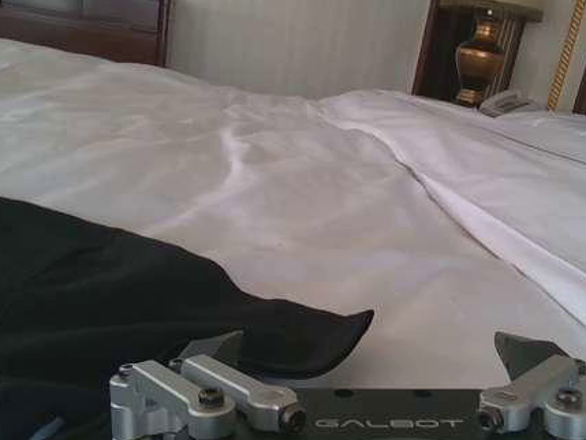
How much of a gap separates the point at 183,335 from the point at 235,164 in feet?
1.152

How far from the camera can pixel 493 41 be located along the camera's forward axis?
2.147 meters

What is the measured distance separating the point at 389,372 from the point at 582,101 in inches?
72.78

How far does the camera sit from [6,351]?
22.2cm

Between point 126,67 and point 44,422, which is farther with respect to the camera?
point 126,67

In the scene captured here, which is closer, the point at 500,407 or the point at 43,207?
the point at 500,407

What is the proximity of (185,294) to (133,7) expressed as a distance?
8.822 feet

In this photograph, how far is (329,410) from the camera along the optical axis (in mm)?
127

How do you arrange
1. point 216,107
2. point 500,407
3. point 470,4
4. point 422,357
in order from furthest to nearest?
point 470,4
point 216,107
point 422,357
point 500,407

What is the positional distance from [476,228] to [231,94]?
919mm

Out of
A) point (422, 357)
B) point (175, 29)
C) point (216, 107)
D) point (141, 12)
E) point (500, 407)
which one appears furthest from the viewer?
point (175, 29)

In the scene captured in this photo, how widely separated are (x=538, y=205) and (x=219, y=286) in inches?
12.30

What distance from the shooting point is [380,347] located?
0.916 feet

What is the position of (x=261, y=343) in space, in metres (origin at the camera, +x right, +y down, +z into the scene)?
(-0.015, 0.061, 0.264)

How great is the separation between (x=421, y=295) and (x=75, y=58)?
117.7cm

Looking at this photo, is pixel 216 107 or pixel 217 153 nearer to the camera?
pixel 217 153

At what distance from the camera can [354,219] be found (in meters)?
0.466

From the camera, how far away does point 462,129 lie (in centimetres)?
76.0

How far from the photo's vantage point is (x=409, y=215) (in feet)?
1.632

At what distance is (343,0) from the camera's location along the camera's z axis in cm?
322.5

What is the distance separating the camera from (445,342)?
11.30 inches

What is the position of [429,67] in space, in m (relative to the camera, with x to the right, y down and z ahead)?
(0.865, -0.963, 3.300)

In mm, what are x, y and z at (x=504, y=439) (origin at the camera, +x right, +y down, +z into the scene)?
(46, 48, 112)
